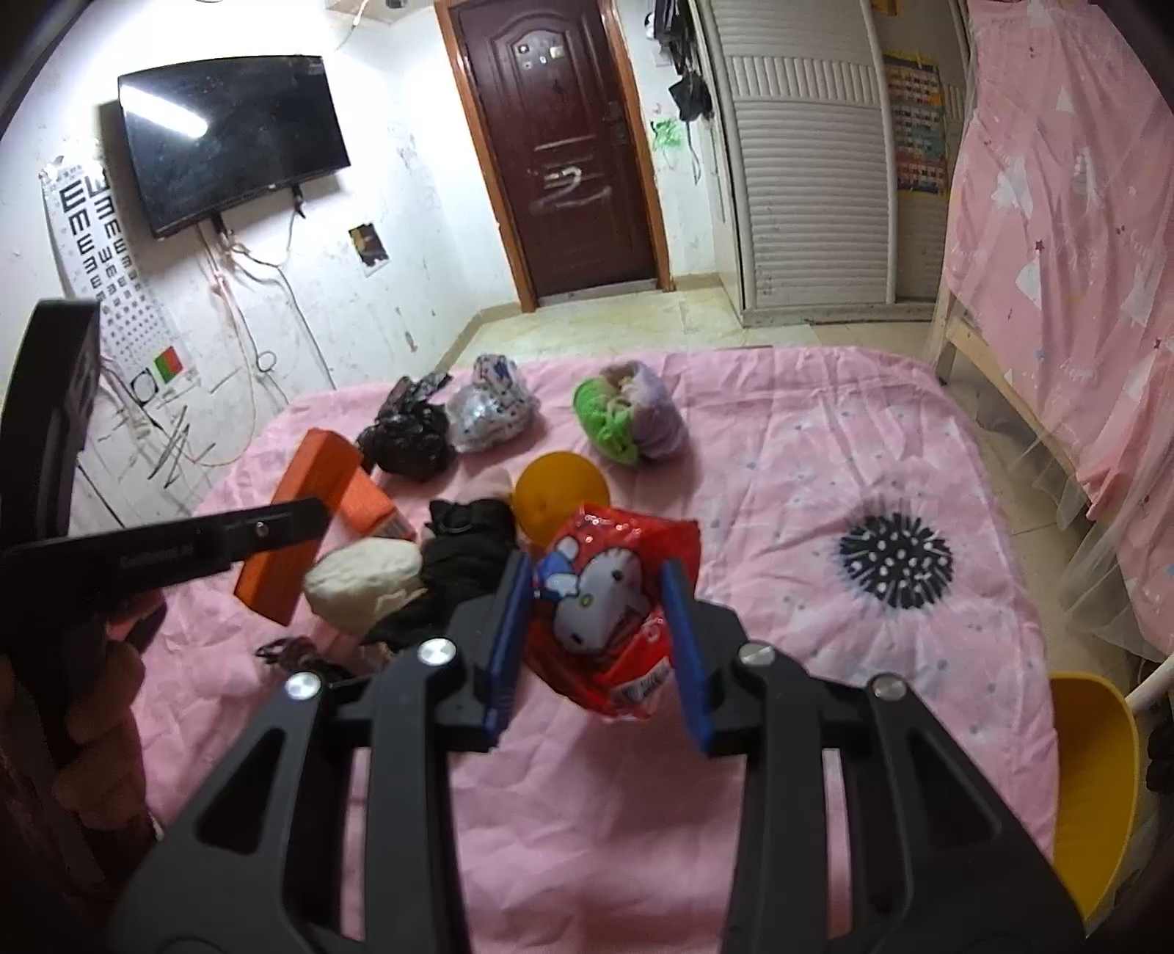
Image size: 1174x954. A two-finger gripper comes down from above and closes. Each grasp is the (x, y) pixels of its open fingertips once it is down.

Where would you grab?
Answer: [[571, 467], [683, 404]]

